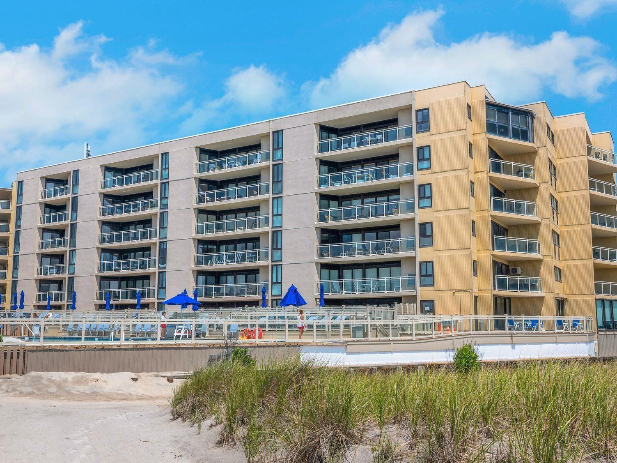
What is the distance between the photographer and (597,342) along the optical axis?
31053 mm

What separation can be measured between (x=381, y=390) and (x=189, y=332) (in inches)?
540

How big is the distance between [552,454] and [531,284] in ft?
109

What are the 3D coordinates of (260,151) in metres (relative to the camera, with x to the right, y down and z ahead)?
(-3.53, -5.84, 43.56)

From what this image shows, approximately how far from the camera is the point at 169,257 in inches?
1812

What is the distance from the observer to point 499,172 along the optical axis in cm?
3735

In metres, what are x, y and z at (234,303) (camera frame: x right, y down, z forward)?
(-5.57, 5.44, 44.55)

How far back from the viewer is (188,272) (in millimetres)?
45025

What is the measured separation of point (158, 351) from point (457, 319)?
13.2 m

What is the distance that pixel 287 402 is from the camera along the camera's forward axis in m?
9.25

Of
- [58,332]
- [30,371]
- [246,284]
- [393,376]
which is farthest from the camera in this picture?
[246,284]

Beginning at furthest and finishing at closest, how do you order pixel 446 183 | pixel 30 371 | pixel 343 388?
pixel 446 183
pixel 30 371
pixel 343 388

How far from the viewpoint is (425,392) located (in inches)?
300

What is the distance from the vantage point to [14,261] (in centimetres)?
5597

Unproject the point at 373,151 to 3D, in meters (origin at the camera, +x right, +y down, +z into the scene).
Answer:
(4.28, -5.28, 39.26)

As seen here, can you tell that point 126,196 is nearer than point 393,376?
No

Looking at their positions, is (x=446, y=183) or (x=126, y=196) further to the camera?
(x=126, y=196)

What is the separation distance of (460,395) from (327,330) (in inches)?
551

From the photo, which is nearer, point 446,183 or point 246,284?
point 446,183

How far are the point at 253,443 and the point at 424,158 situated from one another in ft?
101

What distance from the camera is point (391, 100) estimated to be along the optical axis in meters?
38.3

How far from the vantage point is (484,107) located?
36.8 meters

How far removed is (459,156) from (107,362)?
24181 millimetres
